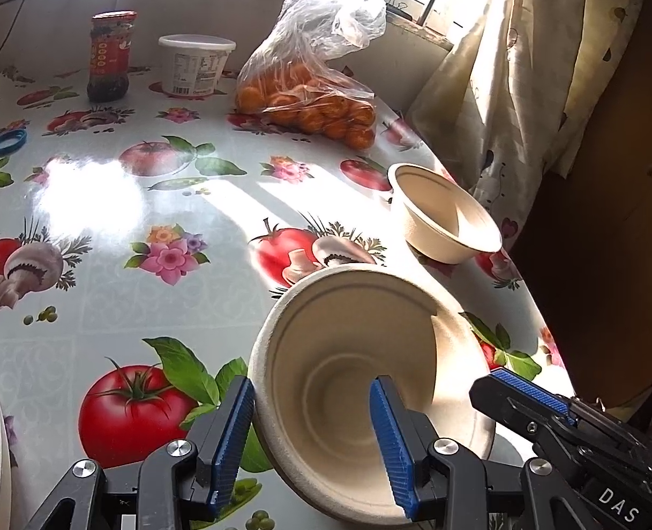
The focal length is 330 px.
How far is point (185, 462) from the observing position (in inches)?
2.55

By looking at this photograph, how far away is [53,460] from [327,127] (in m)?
0.451

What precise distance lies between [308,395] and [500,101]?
63.5cm

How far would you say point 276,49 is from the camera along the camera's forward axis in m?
0.370

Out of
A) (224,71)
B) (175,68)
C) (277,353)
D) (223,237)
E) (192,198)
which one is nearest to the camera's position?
(277,353)

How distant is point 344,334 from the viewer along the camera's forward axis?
17.7 centimetres

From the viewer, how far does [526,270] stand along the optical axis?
906 millimetres

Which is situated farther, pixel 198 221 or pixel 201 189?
pixel 201 189

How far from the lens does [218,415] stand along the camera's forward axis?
8.8cm

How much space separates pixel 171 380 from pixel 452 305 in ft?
0.772

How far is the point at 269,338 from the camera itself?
131 millimetres

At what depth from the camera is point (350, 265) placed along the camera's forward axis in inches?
6.83

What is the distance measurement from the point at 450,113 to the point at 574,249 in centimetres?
54.3

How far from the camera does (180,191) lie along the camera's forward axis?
10.38 inches

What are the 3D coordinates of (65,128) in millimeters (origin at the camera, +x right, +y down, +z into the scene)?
(-310, -178, 281)

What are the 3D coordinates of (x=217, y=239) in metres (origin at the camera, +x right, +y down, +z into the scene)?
(-0.081, -0.020, 0.238)

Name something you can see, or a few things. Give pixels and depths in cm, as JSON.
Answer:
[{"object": "white tub", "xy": [196, 64], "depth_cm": 37.5}, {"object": "tan bowl", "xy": [353, 348], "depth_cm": 18.0}, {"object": "red-lidded jar", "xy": [113, 56], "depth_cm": 31.0}, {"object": "flowered table", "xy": [96, 274], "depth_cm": 18.1}]

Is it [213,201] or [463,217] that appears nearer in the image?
[213,201]
